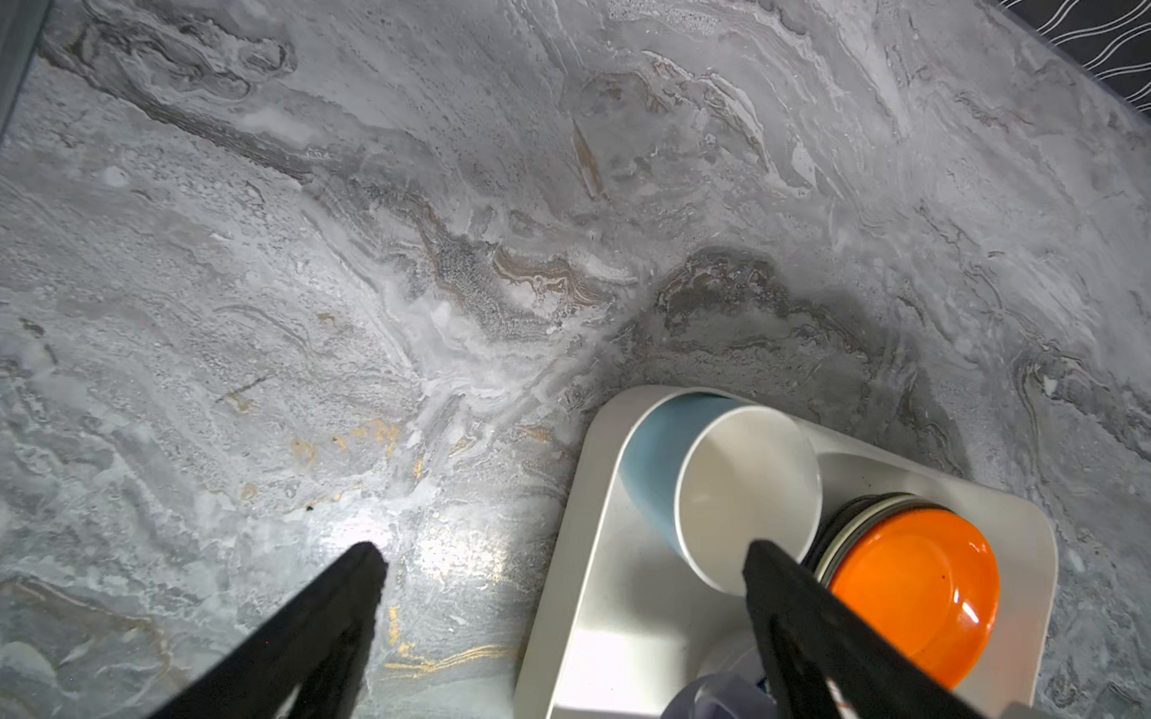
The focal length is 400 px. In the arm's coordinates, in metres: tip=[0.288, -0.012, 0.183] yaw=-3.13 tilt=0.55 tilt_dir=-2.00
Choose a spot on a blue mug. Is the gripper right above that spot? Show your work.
Blue mug: at (660, 466)
Spot straight below the gripper: (494, 428)
Gap right in the picture ~ 0.070 m
Gap up in the picture ~ -0.004 m
Picture right, in the arm's axes = (cos(yaw), sin(yaw)) = (cos(-3.13), sin(-3.13)) = (-1.000, -0.012)
Picture up, in the arm's axes = (-sin(yaw), cos(yaw)) = (0.012, -1.000)
Move = gap right * picture right + gap up * picture up = 0.070 * (-1.000, -0.012) + (-0.004) * (0.012, -1.000) = (-0.070, 0.003) m
Goal = tip + move = (0.288, -0.012) + (-0.070, 0.003) = (0.218, -0.009) m
Length of the move = sqrt((-0.070)**2 + 0.003**2) = 0.070 m
Lined up (within 0.02 m)? 0.070 >= 0.02, so no
